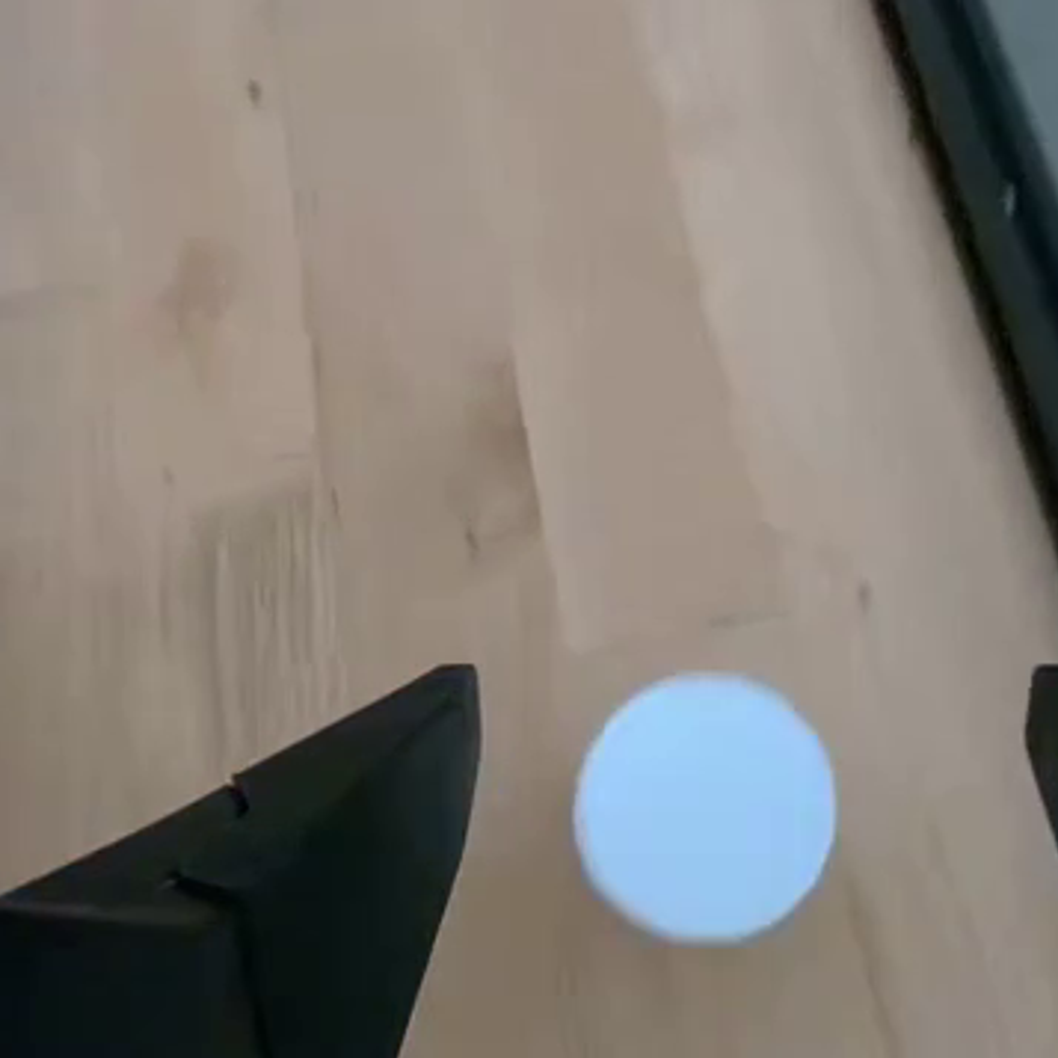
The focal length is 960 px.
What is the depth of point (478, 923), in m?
0.19
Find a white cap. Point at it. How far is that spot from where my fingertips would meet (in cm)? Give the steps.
Where the fingertips would meet: pixel (750, 704), depth ≈ 10.9 cm
White cap: pixel (706, 786), depth ≈ 13.2 cm
Forward = object depth − fingertip depth = 13.2 − 10.9 = 2.3 cm
Right of the fingertips ≈ -0.4 cm
Down from the fingertips ≈ 1.5 cm
Total distance = √(forward² + right² + down²) = √(2.3² + (-0.4)² + 1.5²) = 2.8 cm
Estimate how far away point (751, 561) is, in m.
0.22
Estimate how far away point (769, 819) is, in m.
0.13
